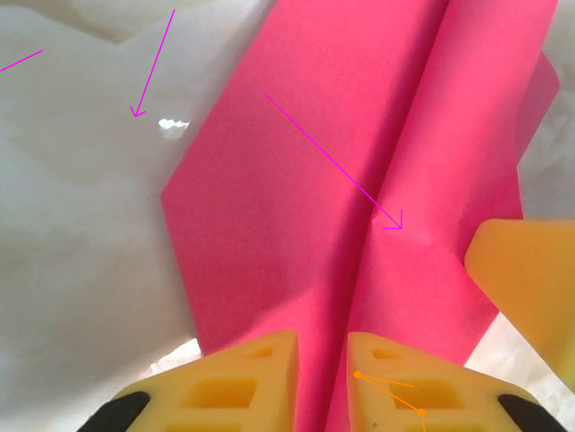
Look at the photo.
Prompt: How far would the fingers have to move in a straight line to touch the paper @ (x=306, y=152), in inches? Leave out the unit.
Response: 1.8

